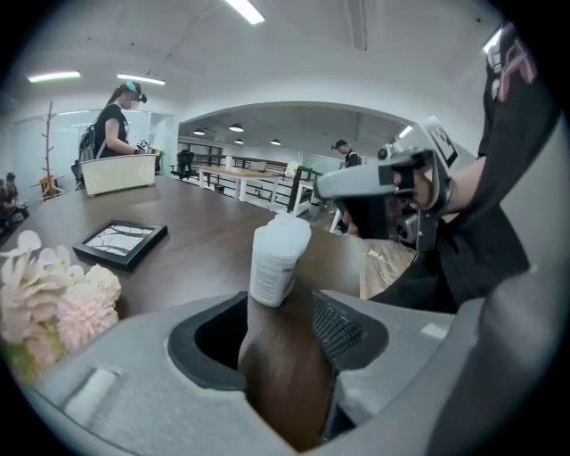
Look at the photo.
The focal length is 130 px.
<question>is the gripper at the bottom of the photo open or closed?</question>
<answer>the gripper is open.</answer>
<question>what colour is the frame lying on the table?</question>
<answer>the frame is black.</answer>
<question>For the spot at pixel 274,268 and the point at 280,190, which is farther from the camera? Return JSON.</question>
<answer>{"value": "point at 280,190"}</answer>
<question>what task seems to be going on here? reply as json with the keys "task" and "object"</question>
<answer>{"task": "picking up or placing a container on the table", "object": "white plastic container"}</answer>
